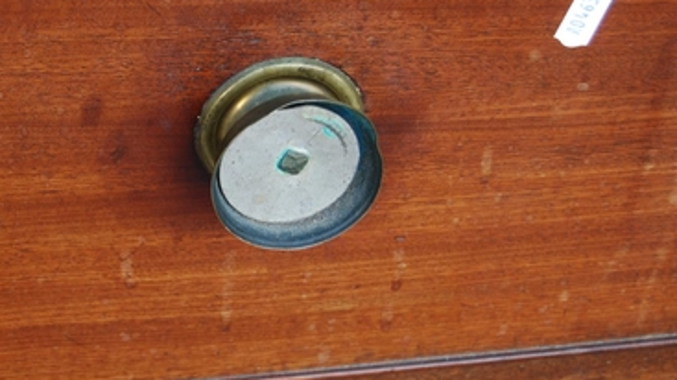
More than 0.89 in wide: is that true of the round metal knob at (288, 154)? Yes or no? Yes.
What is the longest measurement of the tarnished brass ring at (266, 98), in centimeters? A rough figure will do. About 5 cm.
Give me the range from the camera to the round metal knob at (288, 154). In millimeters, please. The depth is 431 mm.
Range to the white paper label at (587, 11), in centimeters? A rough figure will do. Somewhere near 45 cm.
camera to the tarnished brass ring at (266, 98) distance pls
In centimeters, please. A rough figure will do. About 43 cm from the camera.
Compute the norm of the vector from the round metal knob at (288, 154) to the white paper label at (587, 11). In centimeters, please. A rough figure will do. They're about 10 cm apart.
